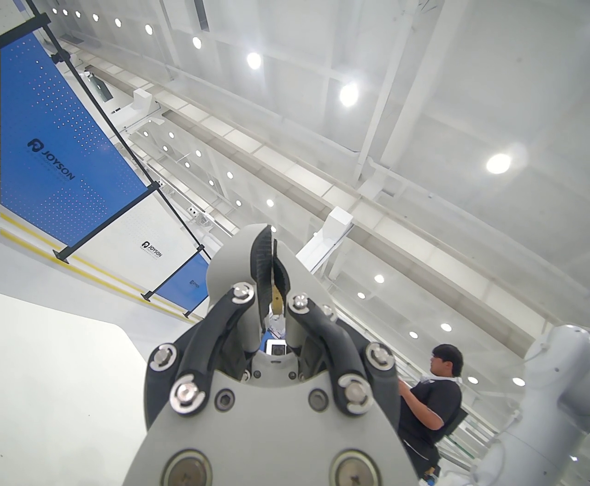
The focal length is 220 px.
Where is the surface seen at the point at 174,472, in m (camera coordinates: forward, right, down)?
(0.052, -0.027, 0.059)

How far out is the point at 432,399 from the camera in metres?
1.09

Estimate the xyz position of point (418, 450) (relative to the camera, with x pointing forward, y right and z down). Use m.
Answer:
(1.029, 0.710, 1.042)

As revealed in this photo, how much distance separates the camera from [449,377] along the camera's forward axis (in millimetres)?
1195

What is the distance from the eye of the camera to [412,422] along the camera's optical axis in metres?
1.08

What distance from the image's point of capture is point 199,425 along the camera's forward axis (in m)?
0.06

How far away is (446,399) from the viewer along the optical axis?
1.05 metres

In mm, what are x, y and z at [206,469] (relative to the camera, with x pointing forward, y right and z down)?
(53, -19, 58)

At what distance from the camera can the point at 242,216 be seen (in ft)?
24.98

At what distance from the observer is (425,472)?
1.02 metres

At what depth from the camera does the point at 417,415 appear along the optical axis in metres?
1.04

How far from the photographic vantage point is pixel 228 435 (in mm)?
59
